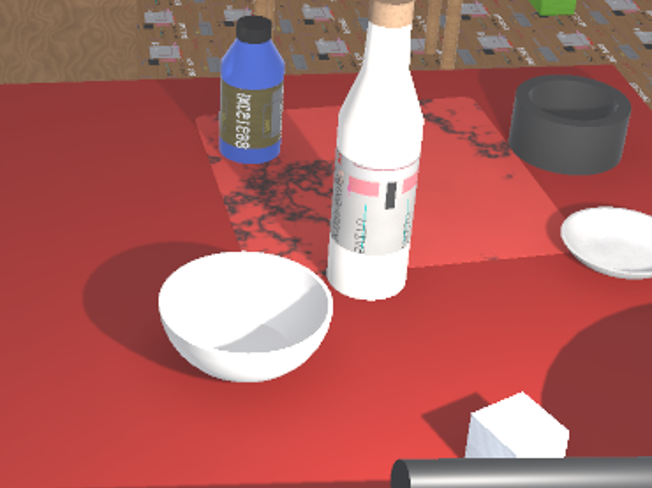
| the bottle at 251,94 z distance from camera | 108.4 cm. |
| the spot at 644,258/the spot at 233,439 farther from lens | The spot at 644,258. |
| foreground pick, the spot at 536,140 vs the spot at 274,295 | The spot at 274,295. |
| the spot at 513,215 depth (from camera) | 107.9 cm. |
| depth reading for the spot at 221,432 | 83.9 cm. |
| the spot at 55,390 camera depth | 86.1 cm. |
